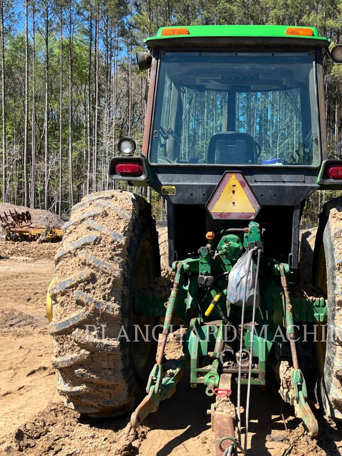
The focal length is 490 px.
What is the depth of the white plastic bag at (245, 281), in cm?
328.1
